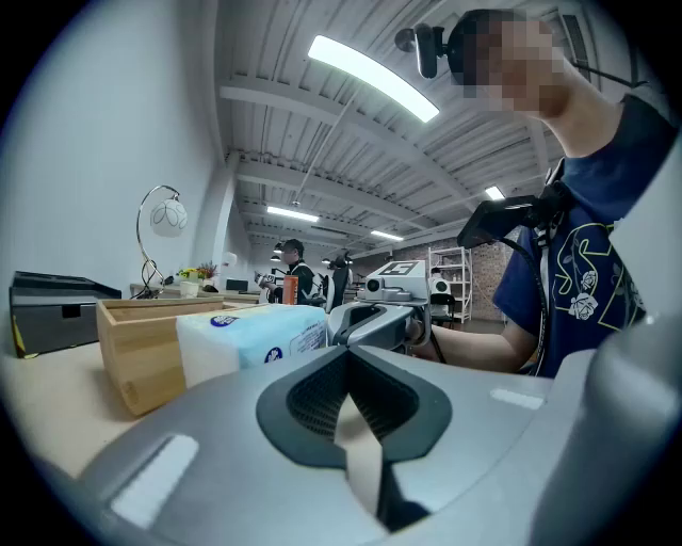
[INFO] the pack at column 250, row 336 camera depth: 8 cm
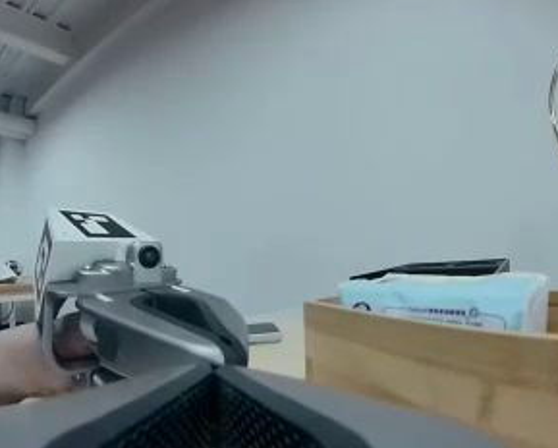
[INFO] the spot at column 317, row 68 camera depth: 114 cm
